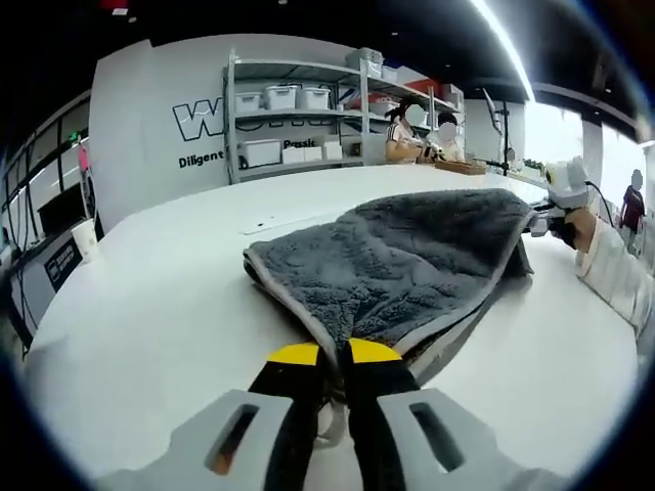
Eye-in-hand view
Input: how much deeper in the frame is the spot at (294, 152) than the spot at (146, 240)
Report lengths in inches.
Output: ~70.5in.
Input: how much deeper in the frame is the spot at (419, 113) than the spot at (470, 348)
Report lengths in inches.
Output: ~47.9in.
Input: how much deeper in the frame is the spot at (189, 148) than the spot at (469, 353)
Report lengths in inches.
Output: ~68.1in.
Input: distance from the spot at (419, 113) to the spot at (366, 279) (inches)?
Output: ~67.0in.
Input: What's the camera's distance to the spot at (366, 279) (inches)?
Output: ~6.3in.
